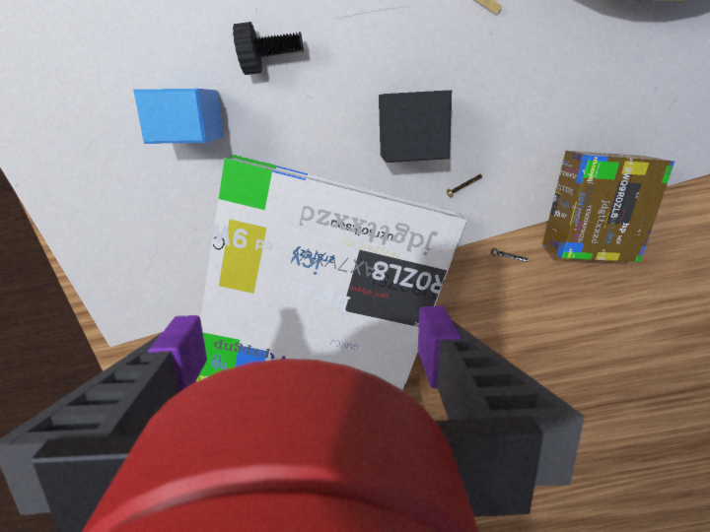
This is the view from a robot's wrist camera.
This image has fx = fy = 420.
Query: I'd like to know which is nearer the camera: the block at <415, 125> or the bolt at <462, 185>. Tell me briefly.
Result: The block, it seems.
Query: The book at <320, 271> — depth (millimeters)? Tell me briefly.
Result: Roughly 258 millimetres from the viewpoint.
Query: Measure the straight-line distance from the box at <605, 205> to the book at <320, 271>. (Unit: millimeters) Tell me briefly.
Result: I get 172 millimetres.
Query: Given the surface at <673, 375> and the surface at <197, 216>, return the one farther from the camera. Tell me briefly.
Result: That's the surface at <673, 375>.
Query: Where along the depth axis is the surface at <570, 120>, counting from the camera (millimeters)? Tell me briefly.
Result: It's roughly 249 millimetres from the lens.
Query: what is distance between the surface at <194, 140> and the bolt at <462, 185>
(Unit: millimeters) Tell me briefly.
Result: They're about 155 millimetres apart.
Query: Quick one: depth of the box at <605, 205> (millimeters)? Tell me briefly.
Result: Roughly 241 millimetres.
